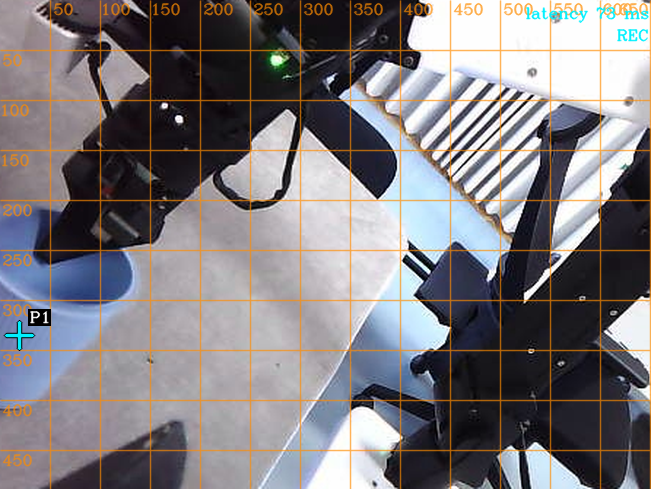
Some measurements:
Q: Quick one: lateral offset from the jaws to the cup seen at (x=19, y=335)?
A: Left by 21.0 centimetres
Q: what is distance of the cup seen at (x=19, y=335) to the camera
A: 35.9 centimetres
